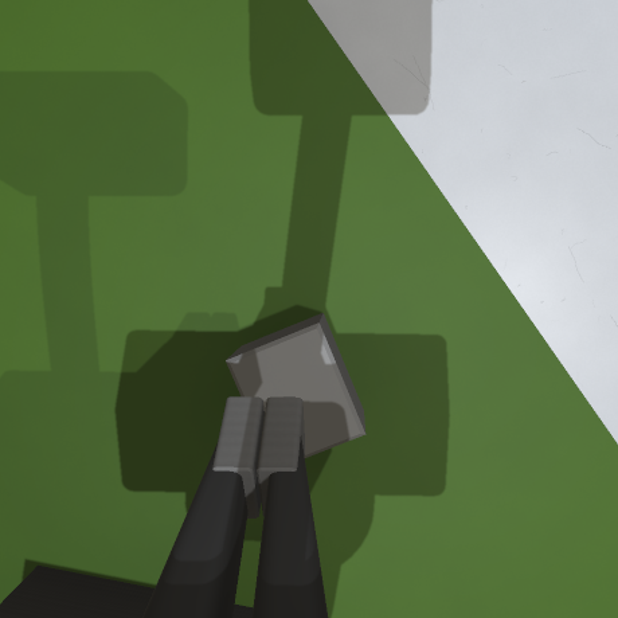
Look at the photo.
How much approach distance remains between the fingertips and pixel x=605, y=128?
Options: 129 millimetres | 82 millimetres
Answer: 129 millimetres
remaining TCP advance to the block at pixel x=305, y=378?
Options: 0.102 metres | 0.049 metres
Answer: 0.049 metres
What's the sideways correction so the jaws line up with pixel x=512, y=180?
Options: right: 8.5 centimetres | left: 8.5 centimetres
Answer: right: 8.5 centimetres
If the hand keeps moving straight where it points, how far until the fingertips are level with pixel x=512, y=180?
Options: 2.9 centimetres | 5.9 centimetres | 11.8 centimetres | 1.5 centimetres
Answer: 11.8 centimetres
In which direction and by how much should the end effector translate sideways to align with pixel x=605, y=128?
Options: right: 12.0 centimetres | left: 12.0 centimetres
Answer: right: 12.0 centimetres
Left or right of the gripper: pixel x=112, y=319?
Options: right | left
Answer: left
